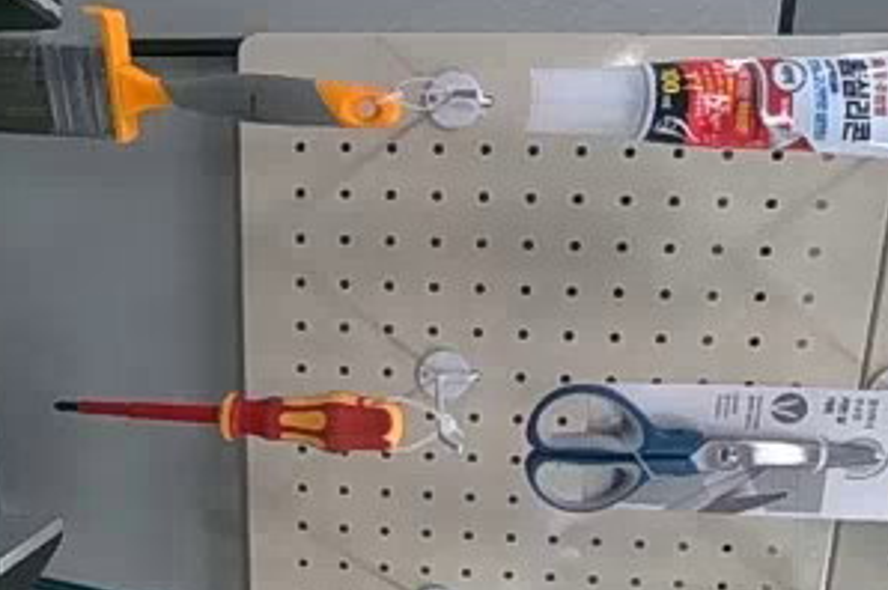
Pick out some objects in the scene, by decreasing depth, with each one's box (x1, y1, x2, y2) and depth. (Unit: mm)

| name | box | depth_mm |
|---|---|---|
| red yellow screwdriver | [54, 390, 405, 453] | 342 |
| blue-handled scissors | [524, 384, 882, 513] | 329 |

